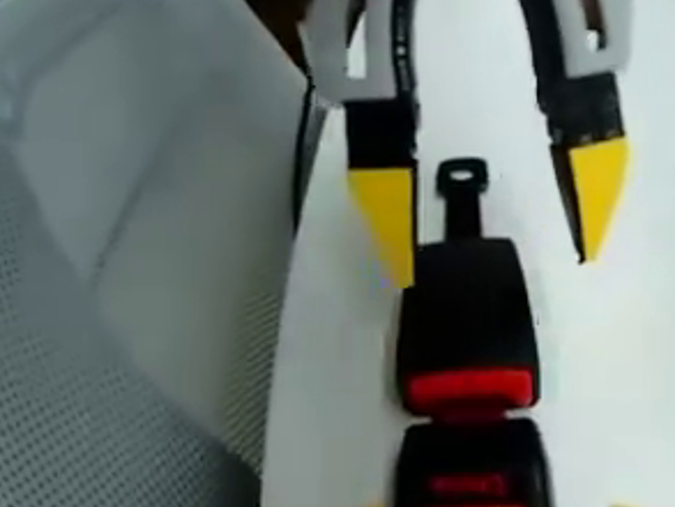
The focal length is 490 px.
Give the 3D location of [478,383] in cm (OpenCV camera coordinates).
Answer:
(4.6, 4.3, 15.2)

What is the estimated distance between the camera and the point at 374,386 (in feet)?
0.627

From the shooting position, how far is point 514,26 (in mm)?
403

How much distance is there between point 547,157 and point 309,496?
0.217 meters

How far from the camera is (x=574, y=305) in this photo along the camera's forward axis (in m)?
0.188

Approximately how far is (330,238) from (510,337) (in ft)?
0.404

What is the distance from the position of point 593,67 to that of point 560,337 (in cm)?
10.9

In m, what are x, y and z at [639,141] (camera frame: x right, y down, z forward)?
(0.179, -0.074, 0.251)

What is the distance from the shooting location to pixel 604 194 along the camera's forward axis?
0.139 meters

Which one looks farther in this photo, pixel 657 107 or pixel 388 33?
pixel 657 107

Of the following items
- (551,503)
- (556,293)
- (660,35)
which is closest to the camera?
(551,503)

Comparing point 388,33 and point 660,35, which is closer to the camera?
point 388,33

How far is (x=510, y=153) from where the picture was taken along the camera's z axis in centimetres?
26.8

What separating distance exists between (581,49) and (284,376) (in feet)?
0.557

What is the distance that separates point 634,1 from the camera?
42.3cm

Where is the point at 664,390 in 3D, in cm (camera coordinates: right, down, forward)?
(12.3, 5.2, 15.0)

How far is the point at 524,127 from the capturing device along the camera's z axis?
0.283 m

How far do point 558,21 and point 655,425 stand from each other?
0.478 ft

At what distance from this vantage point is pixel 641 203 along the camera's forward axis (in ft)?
0.709

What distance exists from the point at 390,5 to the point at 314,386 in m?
0.146

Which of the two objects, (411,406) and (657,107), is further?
(657,107)

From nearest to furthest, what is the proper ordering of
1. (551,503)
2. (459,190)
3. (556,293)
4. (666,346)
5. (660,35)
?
(551,503) < (666,346) < (556,293) < (459,190) < (660,35)

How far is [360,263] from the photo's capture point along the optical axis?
238mm
